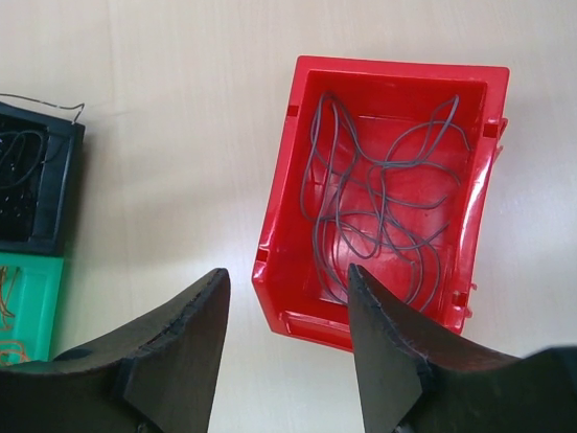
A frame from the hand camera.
What is the depth value of the red bin @ (279, 220)?
248 millimetres

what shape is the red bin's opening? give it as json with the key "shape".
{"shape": "rectangle"}

As seen in the photo, which lies farther from the camera: pixel (74, 214) or pixel (249, 137)?
pixel (74, 214)

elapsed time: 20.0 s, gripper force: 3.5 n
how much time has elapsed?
20.0 s have elapsed.

Please estimate how far the red bin @ (279, 220) lies from pixel (514, 55).
202 millimetres

the depth at pixel (514, 12)?
284 millimetres

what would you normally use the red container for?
it's normally used for storing or sorting small items.

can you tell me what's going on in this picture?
a black two-fingered gripper is over a pale surface with a red bin holding loose grey cables, and parts of a black bin and a green bin show at the left edge.

